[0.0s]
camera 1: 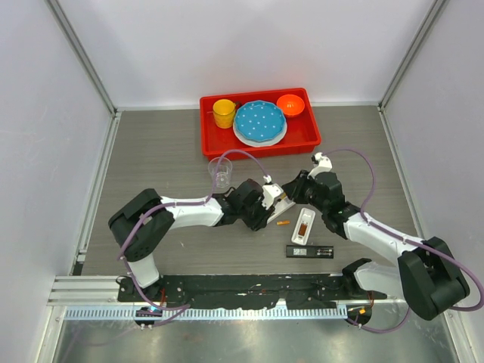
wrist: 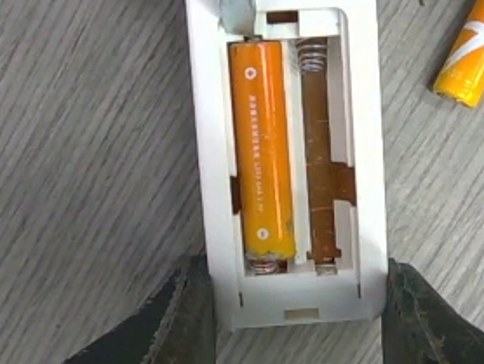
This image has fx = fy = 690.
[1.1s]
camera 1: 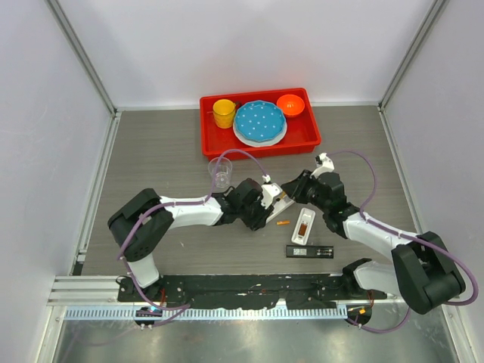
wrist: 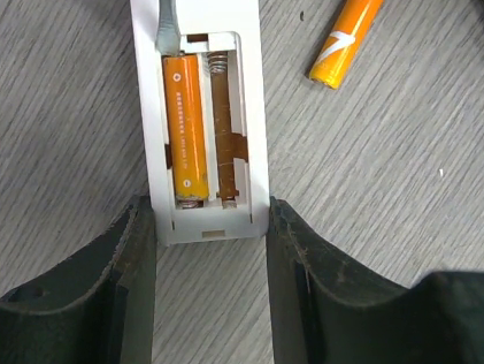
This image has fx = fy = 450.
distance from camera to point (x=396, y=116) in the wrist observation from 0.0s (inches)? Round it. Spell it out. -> six inches
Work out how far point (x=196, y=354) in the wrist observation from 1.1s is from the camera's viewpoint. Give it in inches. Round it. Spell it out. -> seven inches
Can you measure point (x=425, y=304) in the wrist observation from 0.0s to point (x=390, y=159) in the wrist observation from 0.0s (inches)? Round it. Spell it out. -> two inches
